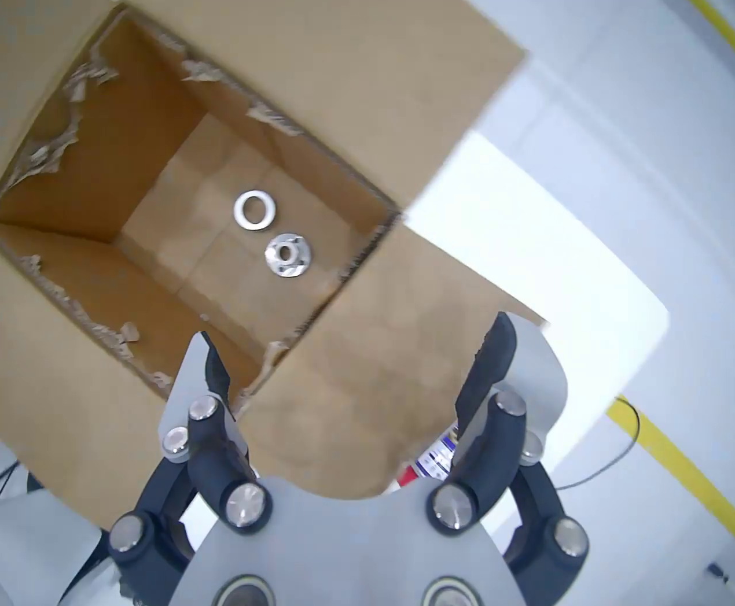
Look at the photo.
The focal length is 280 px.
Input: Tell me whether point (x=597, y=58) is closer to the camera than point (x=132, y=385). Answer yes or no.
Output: no
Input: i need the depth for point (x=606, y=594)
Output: ~1.014 m
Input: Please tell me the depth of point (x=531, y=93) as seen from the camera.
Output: ~0.948 m
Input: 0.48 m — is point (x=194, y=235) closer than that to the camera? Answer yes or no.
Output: yes
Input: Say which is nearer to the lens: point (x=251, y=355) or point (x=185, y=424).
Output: point (x=185, y=424)
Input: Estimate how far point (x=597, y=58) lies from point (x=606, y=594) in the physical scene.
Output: ~2.124 m
